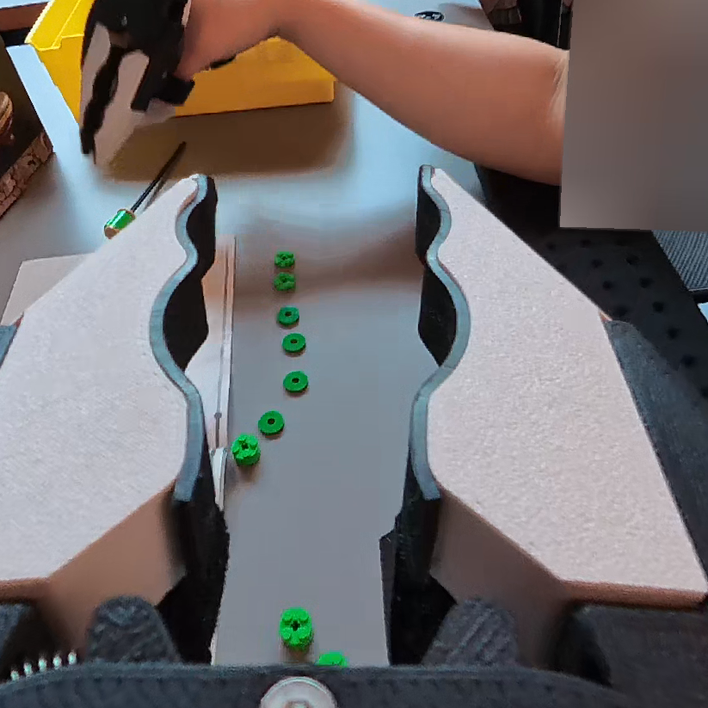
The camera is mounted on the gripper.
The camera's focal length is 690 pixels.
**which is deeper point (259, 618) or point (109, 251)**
Point (259, 618).

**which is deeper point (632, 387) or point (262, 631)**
Point (262, 631).

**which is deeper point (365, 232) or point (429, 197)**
Point (365, 232).

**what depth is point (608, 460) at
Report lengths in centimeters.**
7.8 cm.

